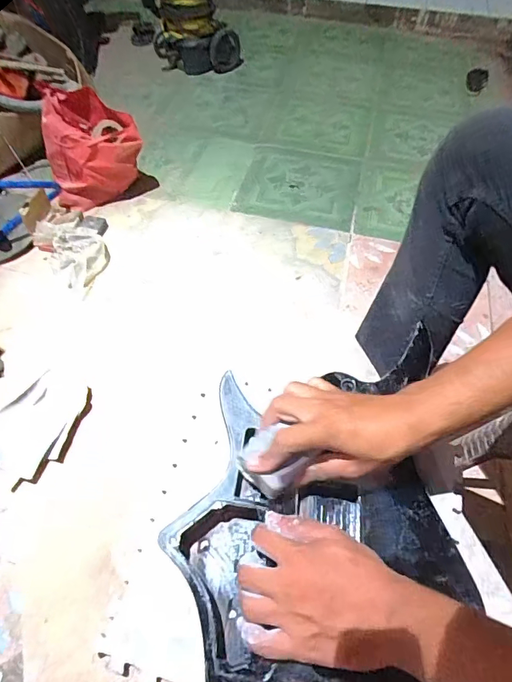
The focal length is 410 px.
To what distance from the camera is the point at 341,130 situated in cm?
156.2

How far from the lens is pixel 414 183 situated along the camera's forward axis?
1349 mm

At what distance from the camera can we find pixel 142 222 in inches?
50.01

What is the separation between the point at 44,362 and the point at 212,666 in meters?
0.898

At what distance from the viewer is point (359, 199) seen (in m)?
1.347

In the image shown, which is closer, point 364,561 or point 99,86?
point 364,561

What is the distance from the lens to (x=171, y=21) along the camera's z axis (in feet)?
5.413

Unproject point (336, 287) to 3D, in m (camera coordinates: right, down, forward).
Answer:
(0.220, -0.147, 1.138)

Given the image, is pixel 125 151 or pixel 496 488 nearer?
pixel 496 488

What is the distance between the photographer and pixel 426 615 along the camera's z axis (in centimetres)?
28.8

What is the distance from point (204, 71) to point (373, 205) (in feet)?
3.419

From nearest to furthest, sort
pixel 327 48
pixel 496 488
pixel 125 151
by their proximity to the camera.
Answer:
pixel 496 488 < pixel 125 151 < pixel 327 48

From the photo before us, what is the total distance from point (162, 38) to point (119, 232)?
1.028m

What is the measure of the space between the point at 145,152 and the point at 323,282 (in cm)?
82.3

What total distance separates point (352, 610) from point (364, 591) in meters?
0.017

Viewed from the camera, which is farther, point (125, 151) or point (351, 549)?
point (125, 151)

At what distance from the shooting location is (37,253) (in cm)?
116.9

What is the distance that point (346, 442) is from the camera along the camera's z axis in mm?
357

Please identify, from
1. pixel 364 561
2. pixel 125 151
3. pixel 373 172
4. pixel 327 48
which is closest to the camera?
pixel 364 561

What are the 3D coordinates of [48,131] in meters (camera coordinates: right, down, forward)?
(-0.579, -0.585, 1.158)

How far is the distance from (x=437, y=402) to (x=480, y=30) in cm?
229.1

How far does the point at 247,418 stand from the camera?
1.453 ft

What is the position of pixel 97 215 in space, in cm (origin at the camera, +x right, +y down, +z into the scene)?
(-47.7, -37.8, 124.6)
